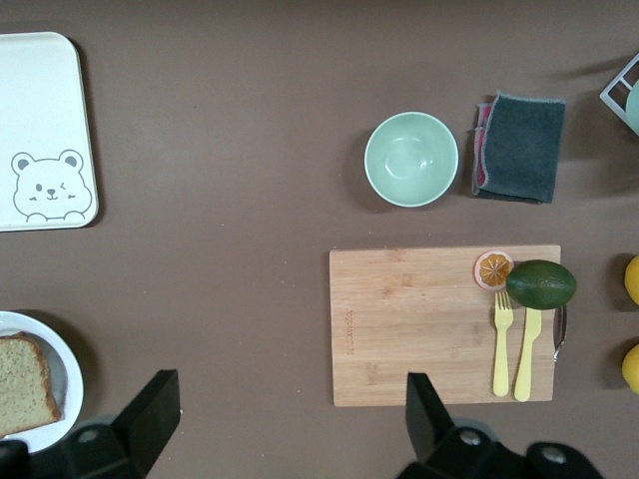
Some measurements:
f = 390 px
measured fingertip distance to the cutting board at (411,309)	42 centimeters
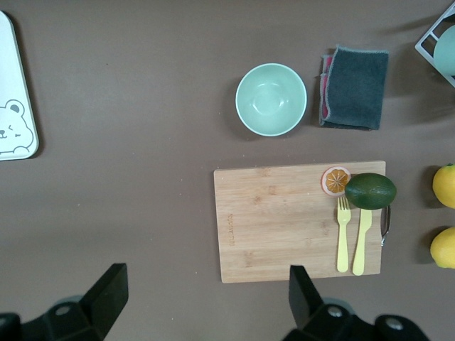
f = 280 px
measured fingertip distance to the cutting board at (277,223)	40 centimeters
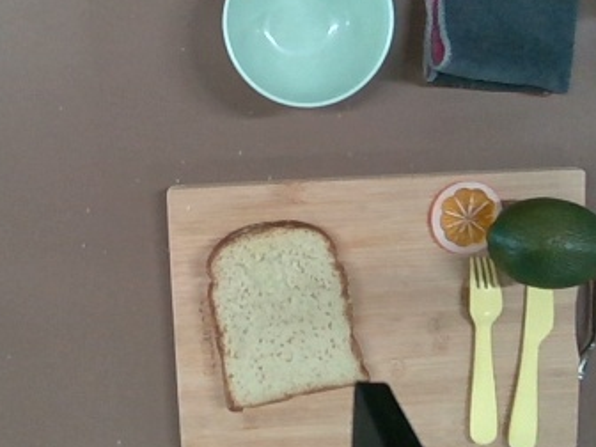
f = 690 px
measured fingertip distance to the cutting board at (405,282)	42 centimeters
